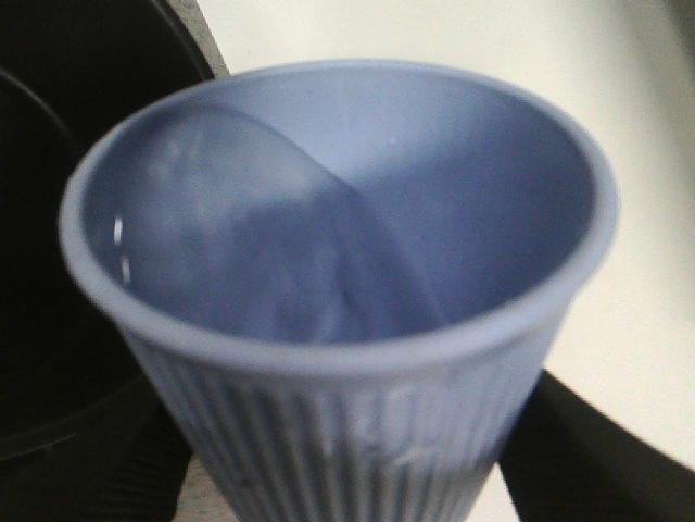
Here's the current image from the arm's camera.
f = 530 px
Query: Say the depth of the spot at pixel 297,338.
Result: 0.135 meters.
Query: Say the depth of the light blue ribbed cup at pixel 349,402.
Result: 0.059 meters.
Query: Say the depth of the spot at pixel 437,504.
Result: 0.088 meters.
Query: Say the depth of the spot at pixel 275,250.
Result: 0.126 meters.
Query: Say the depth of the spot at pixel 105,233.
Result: 0.080 meters.
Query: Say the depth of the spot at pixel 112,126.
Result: 0.235 meters.
